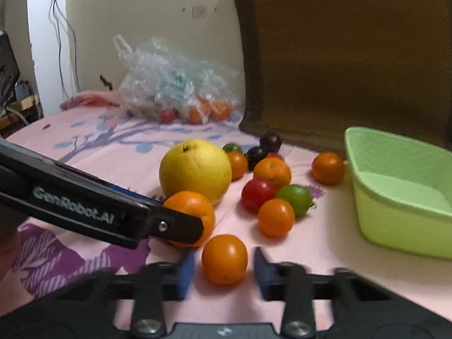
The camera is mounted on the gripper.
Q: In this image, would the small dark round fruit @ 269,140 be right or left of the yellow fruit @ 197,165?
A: right
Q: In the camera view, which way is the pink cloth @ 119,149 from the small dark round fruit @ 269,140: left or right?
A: left
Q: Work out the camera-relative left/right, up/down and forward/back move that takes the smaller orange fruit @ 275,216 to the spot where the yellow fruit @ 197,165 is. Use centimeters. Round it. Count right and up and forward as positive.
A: [-6, 4, 1]
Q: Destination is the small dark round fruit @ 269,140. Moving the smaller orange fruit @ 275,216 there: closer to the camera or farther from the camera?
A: farther
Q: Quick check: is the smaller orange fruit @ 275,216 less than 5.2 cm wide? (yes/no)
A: yes
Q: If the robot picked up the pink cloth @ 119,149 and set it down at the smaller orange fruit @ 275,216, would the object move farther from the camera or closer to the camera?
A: closer
